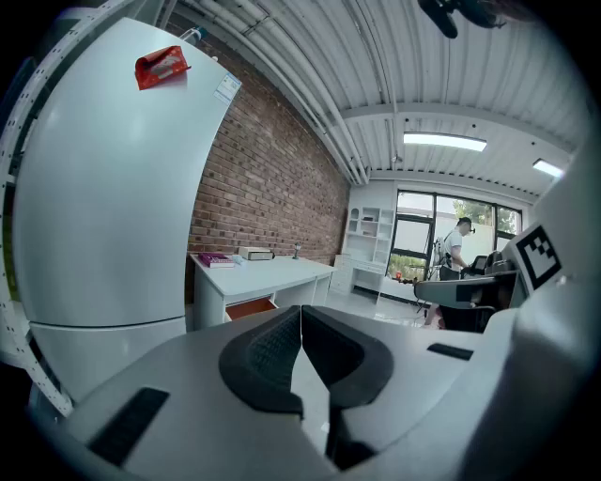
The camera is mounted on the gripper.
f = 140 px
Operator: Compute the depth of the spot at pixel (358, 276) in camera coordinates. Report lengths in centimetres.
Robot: About 319.9 centimetres
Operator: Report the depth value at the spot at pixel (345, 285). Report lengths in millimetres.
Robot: About 2731 millimetres
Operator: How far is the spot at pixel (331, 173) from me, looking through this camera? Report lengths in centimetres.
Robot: About 244.3 centimetres
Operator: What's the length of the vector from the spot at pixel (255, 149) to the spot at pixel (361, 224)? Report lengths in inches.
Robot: About 107.7 inches
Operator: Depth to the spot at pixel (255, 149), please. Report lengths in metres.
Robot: About 1.112 metres
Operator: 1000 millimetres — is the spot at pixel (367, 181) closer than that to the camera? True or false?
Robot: False
